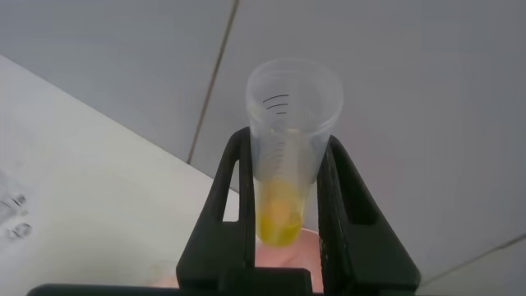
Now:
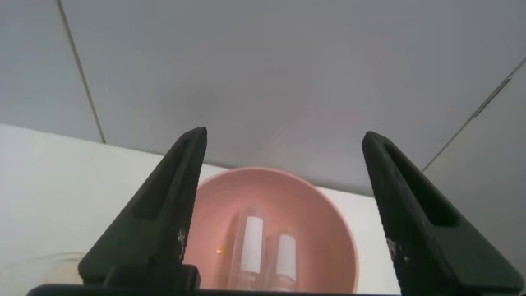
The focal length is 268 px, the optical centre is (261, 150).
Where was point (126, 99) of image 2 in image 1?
[223, 141]
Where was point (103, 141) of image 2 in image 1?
[188, 162]
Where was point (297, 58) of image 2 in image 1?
[370, 161]
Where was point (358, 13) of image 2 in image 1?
[428, 149]
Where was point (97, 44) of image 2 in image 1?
[224, 101]
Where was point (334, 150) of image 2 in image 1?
hidden
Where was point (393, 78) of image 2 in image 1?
[439, 199]
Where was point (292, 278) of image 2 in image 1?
out of view
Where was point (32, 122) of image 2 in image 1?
[140, 130]
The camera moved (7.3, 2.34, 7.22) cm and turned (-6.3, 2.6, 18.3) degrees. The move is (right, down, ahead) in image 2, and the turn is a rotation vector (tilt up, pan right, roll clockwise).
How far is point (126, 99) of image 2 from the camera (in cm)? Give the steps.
Match in image 1: (223, 141)
Lens distortion: small
Without the rotation = (223, 141) rotated by (6.3, -2.6, -18.3) degrees = (205, 126)
Parallax in x = 205 - 126 = 79 px
Pixels from centre = 205 - 261 = -56 px
Depth = (focal length · move right - pixels from centre · move ahead) / parallax = (268 · 7.3 - (-56) · 7.22) / 79 = (1956.4 - (-404.32)) / 79 = 2360.72 / 79 = 29.9 cm
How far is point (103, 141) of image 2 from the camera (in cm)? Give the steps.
Match in image 1: (188, 162)
Lens distortion: small
Without the rotation = (188, 162) rotated by (6.3, -2.6, -18.3) degrees = (178, 157)
Parallax in x = 178 - 103 = 75 px
Pixels from centre = 178 - 261 = -83 px
Depth = (focal length · move right - pixels from centre · move ahead) / parallax = (268 · 7.3 - (-83) · 7.22) / 75 = (1956.4 - (-599.26)) / 75 = 2555.66 / 75 = 34.1 cm
